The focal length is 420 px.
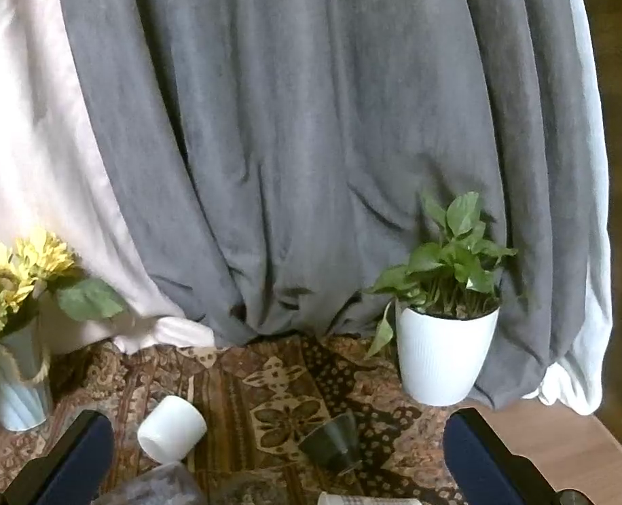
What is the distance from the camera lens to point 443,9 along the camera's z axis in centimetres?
42.2

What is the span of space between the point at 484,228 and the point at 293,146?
261 mm

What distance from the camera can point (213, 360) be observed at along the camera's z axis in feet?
2.010

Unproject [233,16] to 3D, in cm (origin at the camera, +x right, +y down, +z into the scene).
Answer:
(-9.4, -31.4, 48.1)

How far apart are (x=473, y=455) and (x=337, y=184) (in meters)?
0.447

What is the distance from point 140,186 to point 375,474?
0.462m

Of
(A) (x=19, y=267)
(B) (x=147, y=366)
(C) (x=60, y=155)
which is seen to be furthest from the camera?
(B) (x=147, y=366)

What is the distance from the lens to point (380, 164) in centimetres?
56.8

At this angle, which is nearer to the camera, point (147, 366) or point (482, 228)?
point (482, 228)

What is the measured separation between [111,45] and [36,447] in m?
0.534

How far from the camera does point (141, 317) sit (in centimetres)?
61.1

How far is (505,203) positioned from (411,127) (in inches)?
6.05

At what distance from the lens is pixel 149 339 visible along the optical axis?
0.638 metres

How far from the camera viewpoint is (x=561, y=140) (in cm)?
41.3

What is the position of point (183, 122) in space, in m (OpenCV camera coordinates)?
(-0.160, -0.169, 0.500)

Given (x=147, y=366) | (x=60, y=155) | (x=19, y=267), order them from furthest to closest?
(x=147, y=366), (x=60, y=155), (x=19, y=267)

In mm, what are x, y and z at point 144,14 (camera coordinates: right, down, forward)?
(-209, -319, 452)

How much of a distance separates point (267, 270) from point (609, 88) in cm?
55.1

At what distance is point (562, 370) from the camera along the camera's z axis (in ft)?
1.697

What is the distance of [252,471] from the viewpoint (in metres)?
0.427

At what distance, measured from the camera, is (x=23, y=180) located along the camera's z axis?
470mm

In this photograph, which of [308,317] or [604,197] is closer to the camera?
[604,197]
